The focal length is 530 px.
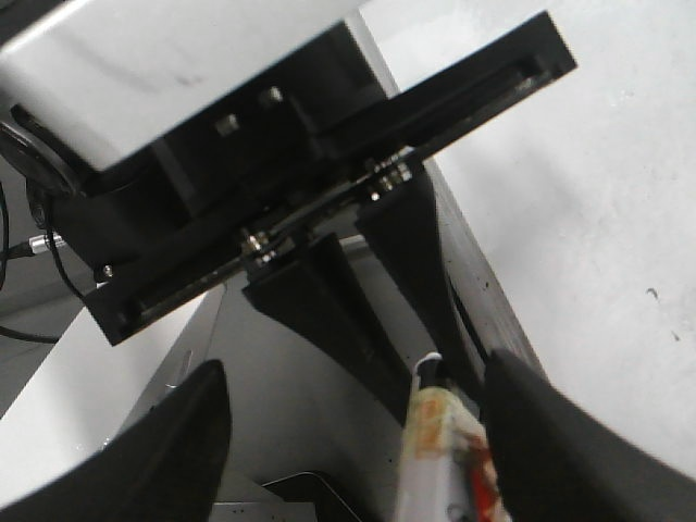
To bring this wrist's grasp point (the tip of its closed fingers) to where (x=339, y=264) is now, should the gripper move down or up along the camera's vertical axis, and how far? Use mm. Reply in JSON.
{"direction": "up", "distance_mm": 27}

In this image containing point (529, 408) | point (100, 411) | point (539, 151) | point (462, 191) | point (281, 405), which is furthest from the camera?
point (281, 405)

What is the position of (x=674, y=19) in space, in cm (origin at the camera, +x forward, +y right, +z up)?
(21.8, 13.1, 9.4)

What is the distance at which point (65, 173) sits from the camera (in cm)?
32.6

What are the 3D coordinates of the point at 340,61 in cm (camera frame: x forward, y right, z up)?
(14.4, -0.3, 5.1)

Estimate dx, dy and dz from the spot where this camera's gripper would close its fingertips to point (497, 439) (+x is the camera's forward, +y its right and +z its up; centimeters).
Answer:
(-1.3, 2.7, -0.5)

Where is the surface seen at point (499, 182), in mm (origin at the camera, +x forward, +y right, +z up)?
(274, 76, 35)

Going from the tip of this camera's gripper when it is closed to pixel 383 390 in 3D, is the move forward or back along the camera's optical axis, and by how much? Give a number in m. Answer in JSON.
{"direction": "forward", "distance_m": 0.053}

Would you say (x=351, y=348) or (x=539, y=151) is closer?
(x=351, y=348)

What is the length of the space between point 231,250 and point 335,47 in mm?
66

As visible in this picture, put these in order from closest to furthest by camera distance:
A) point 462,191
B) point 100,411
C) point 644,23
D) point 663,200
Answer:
1. point 663,200
2. point 644,23
3. point 462,191
4. point 100,411

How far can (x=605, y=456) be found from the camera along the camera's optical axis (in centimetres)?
7.4

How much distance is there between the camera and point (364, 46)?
37.8 cm

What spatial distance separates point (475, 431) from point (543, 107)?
0.184 meters

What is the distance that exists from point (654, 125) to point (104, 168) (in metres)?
0.206

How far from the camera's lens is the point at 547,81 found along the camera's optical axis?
159 millimetres

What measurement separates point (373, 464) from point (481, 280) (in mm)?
924

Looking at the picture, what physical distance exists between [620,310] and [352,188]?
12.8 cm

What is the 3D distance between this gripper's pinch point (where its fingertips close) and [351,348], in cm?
4.6

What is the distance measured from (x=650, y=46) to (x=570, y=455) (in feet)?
0.688

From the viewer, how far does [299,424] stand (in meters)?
1.158

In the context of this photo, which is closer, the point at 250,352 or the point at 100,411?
the point at 100,411

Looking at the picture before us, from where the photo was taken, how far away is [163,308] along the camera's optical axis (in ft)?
0.559

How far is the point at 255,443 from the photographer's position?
1.147m

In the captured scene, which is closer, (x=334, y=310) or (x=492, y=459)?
(x=492, y=459)

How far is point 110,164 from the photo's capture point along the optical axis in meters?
0.100

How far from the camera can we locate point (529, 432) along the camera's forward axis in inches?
3.47
